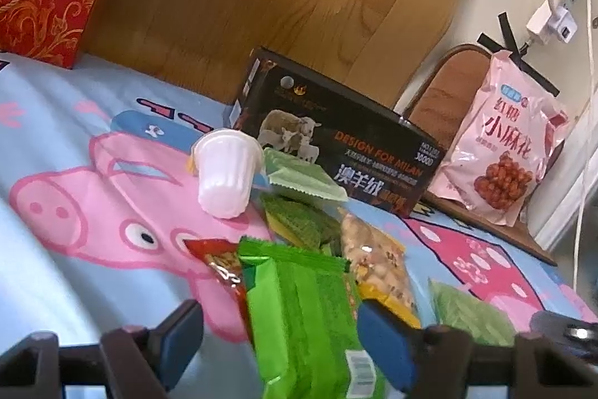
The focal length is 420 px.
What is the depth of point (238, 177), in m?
0.242
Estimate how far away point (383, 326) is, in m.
0.116
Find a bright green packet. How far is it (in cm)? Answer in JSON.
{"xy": [315, 366], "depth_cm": 15.5}
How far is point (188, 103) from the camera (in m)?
0.403
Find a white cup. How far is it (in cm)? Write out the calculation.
Pixel: (228, 158)
Opposite edges: (206, 212), (236, 130)
Apparent size = √((236 - 206)² + (212 - 130)²) = 87 px
Actual size ≈ 5.4 cm
Distance = focal length · actual size / apparent size = 420 · 5.4 / 87 = 26.1 cm
